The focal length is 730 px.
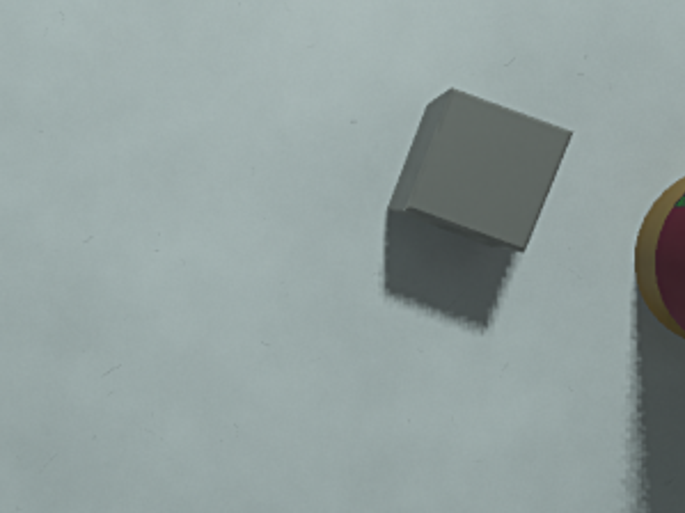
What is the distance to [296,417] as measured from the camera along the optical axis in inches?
10.94

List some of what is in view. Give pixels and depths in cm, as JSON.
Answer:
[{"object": "block", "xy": [479, 170], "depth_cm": 23.6}]

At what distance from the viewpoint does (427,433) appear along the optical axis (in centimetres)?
28.3

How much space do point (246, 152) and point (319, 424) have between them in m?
0.107

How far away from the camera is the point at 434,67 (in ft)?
0.897

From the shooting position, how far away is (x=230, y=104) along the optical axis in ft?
0.878

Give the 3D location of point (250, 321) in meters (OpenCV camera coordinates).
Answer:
(-0.035, 0.025, 0.274)

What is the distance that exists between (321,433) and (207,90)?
137mm

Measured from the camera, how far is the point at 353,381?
0.279 meters

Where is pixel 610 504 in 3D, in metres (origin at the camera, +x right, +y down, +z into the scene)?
(0.101, 0.095, 0.291)

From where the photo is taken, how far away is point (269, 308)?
0.899ft

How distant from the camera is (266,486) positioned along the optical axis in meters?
0.279

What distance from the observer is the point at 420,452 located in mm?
283
